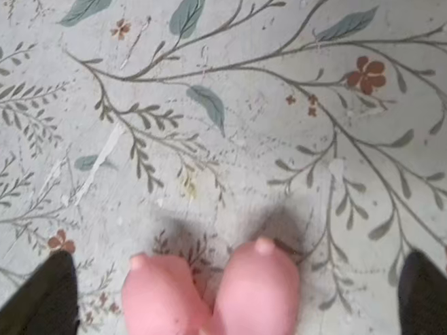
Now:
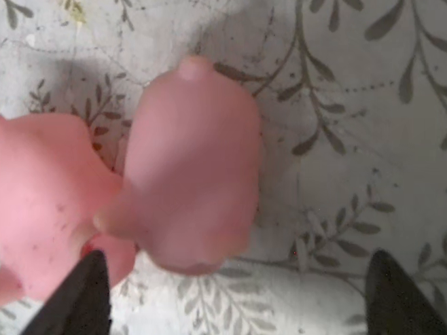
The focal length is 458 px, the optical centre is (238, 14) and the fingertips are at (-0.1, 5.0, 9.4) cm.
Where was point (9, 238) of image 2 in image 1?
[144, 334]
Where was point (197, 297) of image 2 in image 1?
out of view
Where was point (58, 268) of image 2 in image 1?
out of view
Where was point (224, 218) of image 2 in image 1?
out of view
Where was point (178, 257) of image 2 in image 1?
out of view
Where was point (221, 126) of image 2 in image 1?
[277, 285]
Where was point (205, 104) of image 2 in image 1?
[269, 270]
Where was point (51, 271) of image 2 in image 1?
out of view
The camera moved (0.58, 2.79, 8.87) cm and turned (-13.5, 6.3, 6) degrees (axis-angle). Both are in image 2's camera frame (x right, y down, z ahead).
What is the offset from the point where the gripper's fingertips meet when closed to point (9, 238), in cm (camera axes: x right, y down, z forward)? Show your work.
Match in image 1: (144, 334)
Lens distortion: small
Corrected for the turn = (144, 334) rotated by (13.5, -6.3, -6) degrees = (131, 208)
Disparity in x = 131 − 9 = 122 px
Pixels from centre = 131 − 238 = -107 px
Depth = (focal length × move right − pixels from centre × move ahead) ÷ disparity = (458 × 0.58 − (-107) × 8.87) ÷ 122 = (265.64 − (-949.09)) ÷ 122 = 1214.73 ÷ 122 = 10.0 cm
Right of the camera ≈ -5.0 cm
Down from the camera ≈ 4.6 cm
From the fingertips = (right, down, depth) − fingertips = (-5.0, 4.6, 10.0) − (-0.1, 5.0, 9.4) = (-4.9, -0.4, 0.6) cm
Between the fingers? maybe
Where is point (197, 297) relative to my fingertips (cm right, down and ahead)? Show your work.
Match in image 1: out of view, so can't triangulate
Estimated depth ≈ 12.1 cm
Right of the camera ≈ -1.1 cm
Down from the camera ≈ 7.0 cm
From the fingertips = (right, down, depth) − fingertips = (-1.1, 7.0, 12.1) − (-0.1, 5.0, 9.4) = (-1.0, 2.0, 2.7) cm
Between the fingers? no
